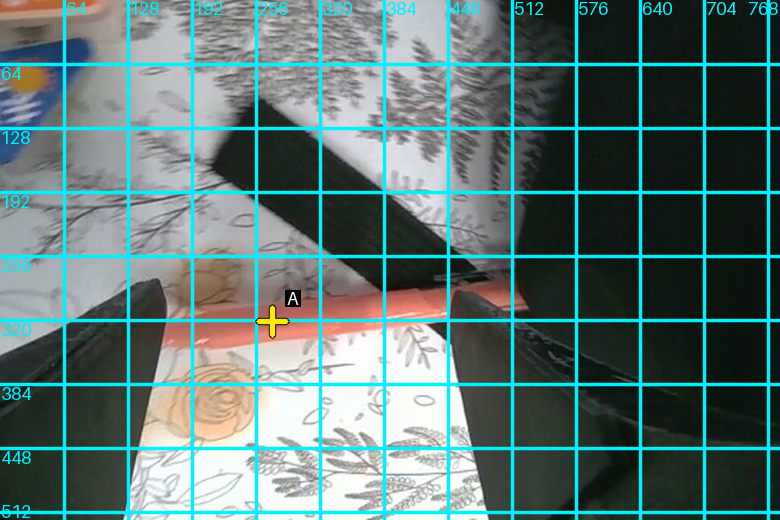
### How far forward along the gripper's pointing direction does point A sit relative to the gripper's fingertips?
0.015 m

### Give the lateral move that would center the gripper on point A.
left by 0.009 m

